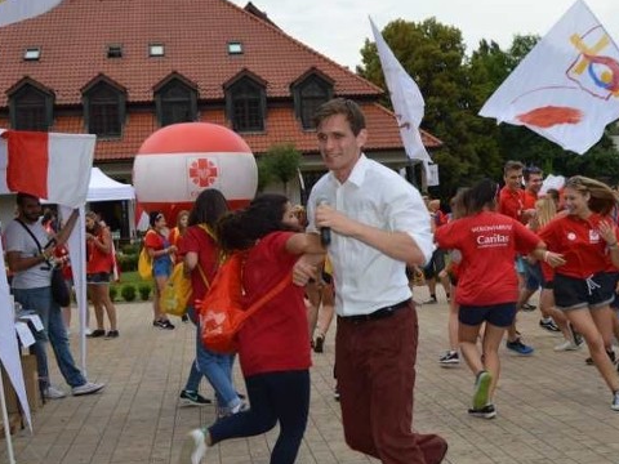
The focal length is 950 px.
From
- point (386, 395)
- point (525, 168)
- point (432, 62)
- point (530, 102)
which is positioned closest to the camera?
point (386, 395)

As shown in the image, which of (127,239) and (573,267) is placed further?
(127,239)

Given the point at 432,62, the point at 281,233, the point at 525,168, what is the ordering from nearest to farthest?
1. the point at 281,233
2. the point at 525,168
3. the point at 432,62

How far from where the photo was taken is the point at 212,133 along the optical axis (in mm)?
11268

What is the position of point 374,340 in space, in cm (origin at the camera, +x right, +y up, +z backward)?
(28, -47, -411)

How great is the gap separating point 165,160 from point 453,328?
13.9 ft

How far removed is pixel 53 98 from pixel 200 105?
5358 millimetres

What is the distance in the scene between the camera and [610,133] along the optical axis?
2902 inches

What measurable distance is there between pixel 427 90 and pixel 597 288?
1712 inches

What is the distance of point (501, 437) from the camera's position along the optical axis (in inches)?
258

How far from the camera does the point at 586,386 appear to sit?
8.19m

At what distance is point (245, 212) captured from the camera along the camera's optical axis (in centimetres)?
482

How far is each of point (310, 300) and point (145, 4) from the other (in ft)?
105

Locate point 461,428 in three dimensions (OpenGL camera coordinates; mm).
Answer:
(1115, -1448, -6900)

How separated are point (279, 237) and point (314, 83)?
107 ft

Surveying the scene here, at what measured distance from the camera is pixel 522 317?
13.1 m

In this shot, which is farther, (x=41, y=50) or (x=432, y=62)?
(x=432, y=62)

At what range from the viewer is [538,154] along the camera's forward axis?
200ft

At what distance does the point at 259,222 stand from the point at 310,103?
32.5m

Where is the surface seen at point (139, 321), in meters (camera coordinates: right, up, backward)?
(-2.82, -1.50, -16.04)

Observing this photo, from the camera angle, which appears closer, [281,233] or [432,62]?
[281,233]

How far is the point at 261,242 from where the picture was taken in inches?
190

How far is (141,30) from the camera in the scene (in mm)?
39678
